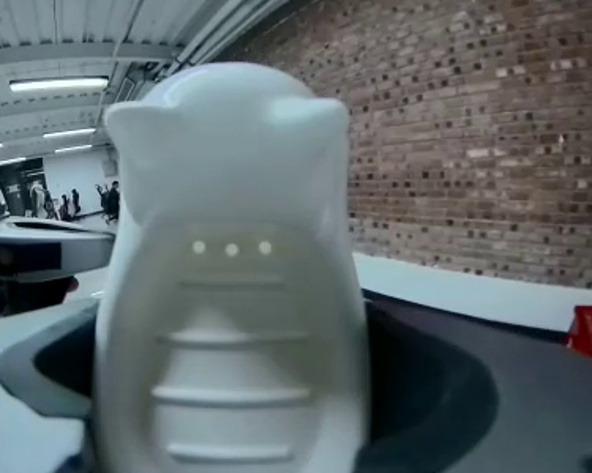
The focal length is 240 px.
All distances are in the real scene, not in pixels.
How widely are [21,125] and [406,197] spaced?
6.478 meters

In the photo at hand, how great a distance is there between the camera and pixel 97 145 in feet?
12.988

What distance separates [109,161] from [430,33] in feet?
20.096

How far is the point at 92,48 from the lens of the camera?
1.508 m

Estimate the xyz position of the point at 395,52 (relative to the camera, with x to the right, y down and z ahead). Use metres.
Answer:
(0.747, -1.175, 1.319)

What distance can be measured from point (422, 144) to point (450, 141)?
0.606ft

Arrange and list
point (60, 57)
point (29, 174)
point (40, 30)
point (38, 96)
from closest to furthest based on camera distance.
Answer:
point (40, 30), point (60, 57), point (38, 96), point (29, 174)

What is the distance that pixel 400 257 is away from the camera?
1.905 meters

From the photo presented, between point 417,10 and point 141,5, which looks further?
point 141,5

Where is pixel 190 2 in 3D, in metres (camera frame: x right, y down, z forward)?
(-0.956, -2.380, 1.530)

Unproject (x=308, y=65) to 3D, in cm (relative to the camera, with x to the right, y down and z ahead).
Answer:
(17.6, -141.9, 171.8)

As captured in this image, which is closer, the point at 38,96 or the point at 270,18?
the point at 270,18

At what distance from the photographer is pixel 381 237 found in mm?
1943

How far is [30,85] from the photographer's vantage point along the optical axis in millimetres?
1264

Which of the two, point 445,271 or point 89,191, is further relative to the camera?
point 89,191

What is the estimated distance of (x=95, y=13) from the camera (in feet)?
3.614

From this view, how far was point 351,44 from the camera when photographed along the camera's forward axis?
145.2 centimetres

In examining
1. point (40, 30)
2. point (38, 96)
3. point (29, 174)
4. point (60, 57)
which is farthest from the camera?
point (29, 174)

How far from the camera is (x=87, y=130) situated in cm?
344.7

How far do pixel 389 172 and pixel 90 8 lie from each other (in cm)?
306.5

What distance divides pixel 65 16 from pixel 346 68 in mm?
2720

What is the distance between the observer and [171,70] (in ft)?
7.716

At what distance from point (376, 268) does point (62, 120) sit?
20.201 ft
